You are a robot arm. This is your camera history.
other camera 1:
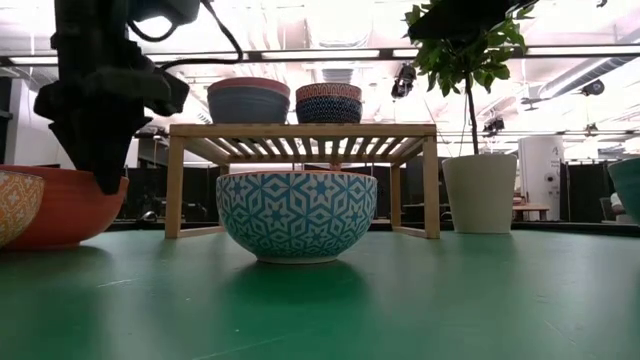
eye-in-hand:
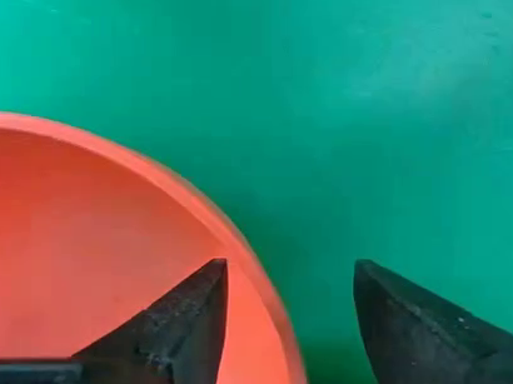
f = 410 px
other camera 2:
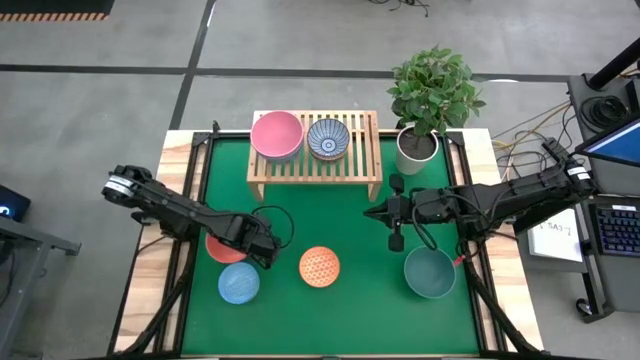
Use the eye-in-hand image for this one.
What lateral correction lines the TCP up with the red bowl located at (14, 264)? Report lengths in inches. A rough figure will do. left by 4
